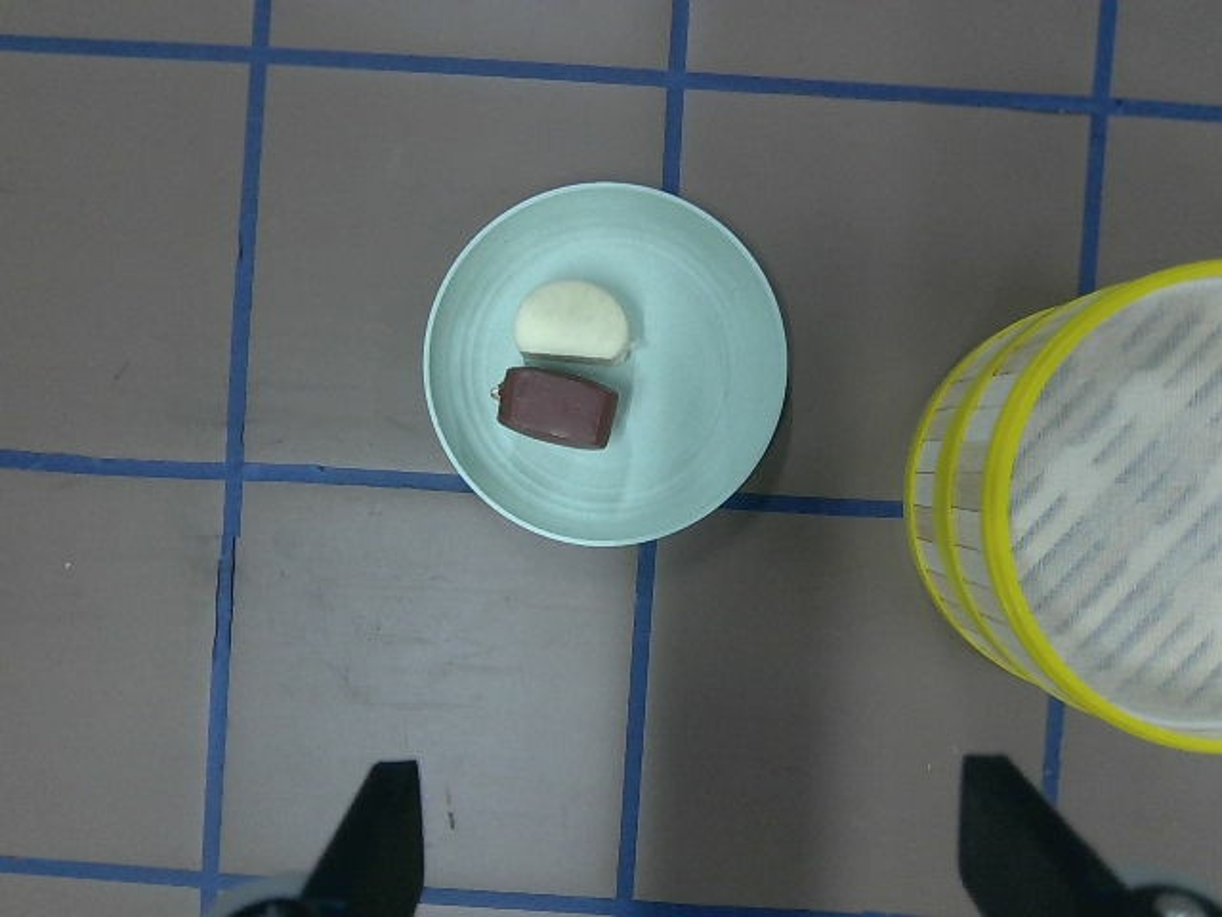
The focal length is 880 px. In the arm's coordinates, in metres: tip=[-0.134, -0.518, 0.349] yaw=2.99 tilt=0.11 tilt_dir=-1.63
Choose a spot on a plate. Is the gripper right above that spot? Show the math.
Plate: at (707, 383)
Spot straight below the gripper: (644, 563)
Error right in the picture ≈ 0.038 m
Error up in the picture ≈ 0.105 m
Picture right, in the arm's axes = (cos(yaw), sin(yaw)) = (cos(2.99), sin(2.99)) = (-0.989, 0.151)
Picture up, in the arm's axes = (-sin(yaw), cos(yaw)) = (-0.151, -0.989)
Move = error right × picture right + error up × picture up = 0.038 × (-0.989, 0.151) + 0.105 × (-0.151, -0.989) = (-0.053, -0.098) m
Goal = tip + move = (-0.134, -0.518) + (-0.053, -0.098) = (-0.187, -0.616) m
Distance to move = √((-0.053)² + (-0.098)²) = 0.111 m
Lined up (within 0.02 m)? 0.111 ≥ 0.02, so no
